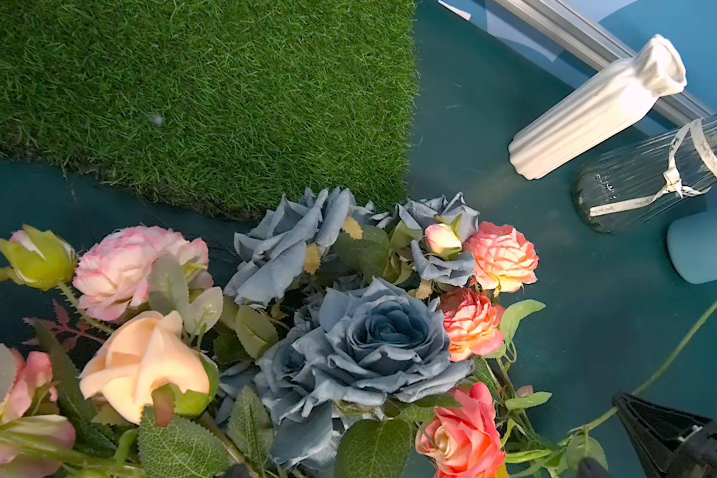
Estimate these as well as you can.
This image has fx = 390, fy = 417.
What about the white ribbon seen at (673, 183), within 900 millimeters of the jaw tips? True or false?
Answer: true
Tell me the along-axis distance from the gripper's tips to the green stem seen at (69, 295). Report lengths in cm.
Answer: 11.8 centimeters
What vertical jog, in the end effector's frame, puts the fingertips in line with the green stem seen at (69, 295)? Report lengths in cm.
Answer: down: 3.0 centimeters
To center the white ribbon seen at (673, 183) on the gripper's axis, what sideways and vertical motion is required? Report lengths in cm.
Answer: right: 27.7 centimeters, down: 4.3 centimeters
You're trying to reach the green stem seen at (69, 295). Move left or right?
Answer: left
